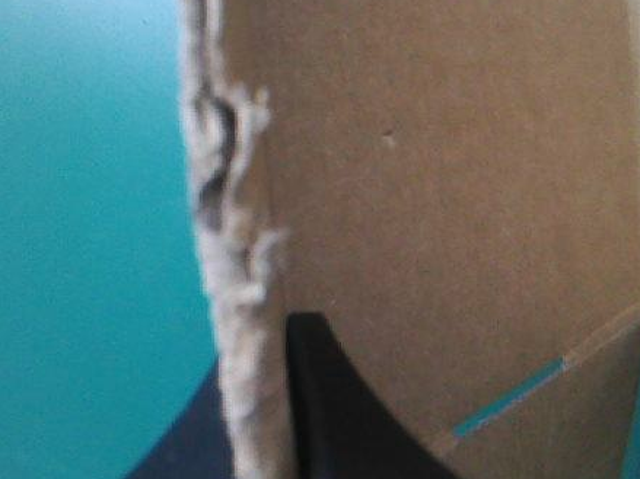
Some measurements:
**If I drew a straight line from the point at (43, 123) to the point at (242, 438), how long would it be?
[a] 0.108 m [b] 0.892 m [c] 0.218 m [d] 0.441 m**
d

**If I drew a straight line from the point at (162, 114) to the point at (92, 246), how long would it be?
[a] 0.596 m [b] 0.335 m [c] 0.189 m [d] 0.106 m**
d

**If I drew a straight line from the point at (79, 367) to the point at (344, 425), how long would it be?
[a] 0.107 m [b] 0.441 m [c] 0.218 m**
b

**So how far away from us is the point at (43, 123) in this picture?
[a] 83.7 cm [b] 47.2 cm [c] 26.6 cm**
b

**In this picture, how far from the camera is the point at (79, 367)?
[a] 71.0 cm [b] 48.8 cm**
b

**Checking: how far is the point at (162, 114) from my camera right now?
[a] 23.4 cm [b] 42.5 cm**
b

